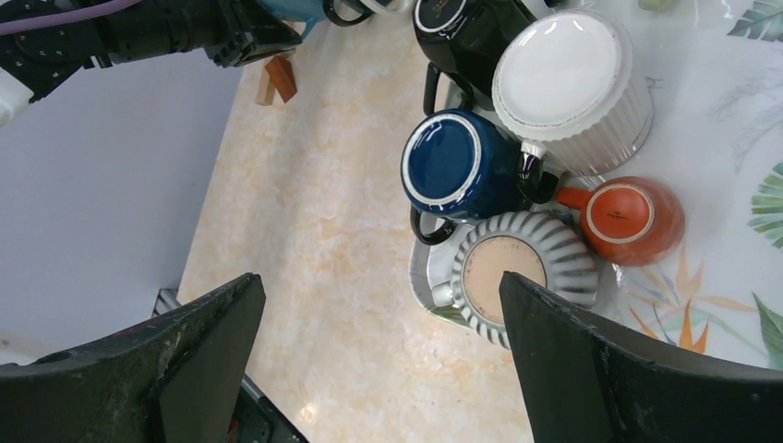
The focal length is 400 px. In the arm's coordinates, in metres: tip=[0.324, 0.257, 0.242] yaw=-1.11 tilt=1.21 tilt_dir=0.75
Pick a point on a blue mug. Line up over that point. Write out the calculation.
Blue mug: at (461, 157)
Going straight down, the gripper lands at: (552, 303)
Offset right in the picture ~ -0.029 m
Offset up in the picture ~ 0.101 m
Picture right, in the arm's axes = (cos(yaw), sin(yaw)) = (cos(-1.11), sin(-1.11)) = (0.445, -0.896)
Picture up, in the arm's axes = (-sin(yaw), cos(yaw)) = (0.896, 0.445)
Move = offset right * picture right + offset up * picture up = -0.029 * (0.445, -0.896) + 0.101 * (0.896, 0.445) = (0.078, 0.071) m
Target = tip + move = (0.324, 0.257) + (0.078, 0.071) = (0.402, 0.328) m
Distance to move = sqrt(0.078**2 + 0.071**2) = 0.105 m
Lined up before the move (within 0.02 m)? 0.105 >= 0.02, so no
